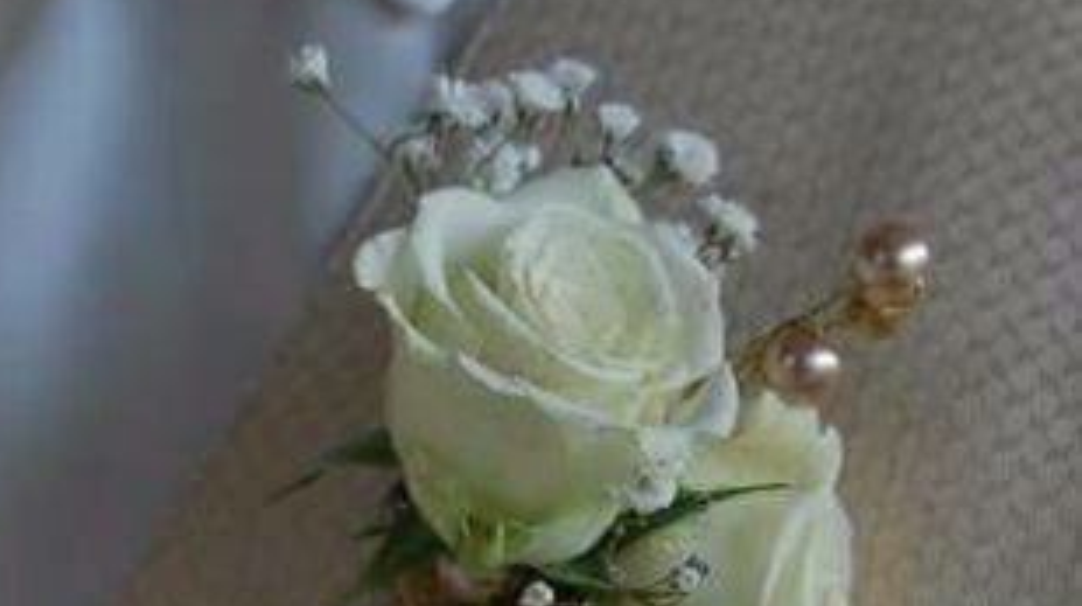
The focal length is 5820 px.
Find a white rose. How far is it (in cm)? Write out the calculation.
Pixel: (544, 362)
Endpoints: (509, 562), (576, 169)
Apparent size = √((576 − 509)² + (562 − 169)²) = 399 px
Real size ≈ 4.9 cm
Distance from the camera = focal length × real size ÷ apparent size = 5820 × 4.9 ÷ 399 = 71.5 cm
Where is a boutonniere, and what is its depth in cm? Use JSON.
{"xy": [569, 453], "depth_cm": 71.8}
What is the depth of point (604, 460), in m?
0.72
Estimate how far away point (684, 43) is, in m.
0.79
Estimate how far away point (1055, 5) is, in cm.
78.1
